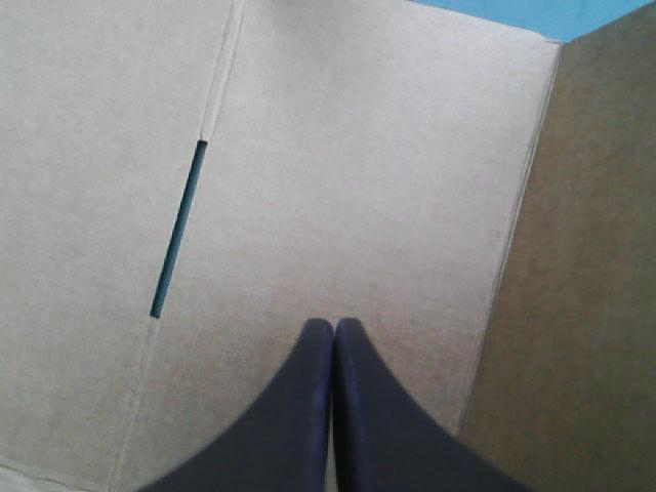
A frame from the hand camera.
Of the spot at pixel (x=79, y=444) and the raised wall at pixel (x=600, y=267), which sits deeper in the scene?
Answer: spot at pixel (x=79, y=444)
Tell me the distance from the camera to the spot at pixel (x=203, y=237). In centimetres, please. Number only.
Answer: 16.9
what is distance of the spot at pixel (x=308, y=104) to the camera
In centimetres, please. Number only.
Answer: 16.9
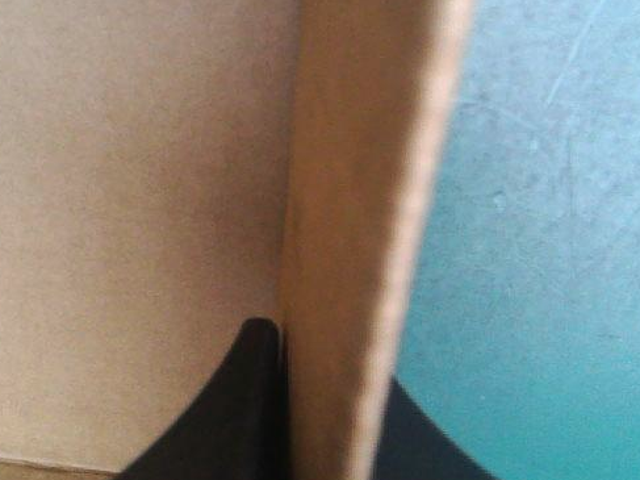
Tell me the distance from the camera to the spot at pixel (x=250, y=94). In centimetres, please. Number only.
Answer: 15.2
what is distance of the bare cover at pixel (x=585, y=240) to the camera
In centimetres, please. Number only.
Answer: 16.7
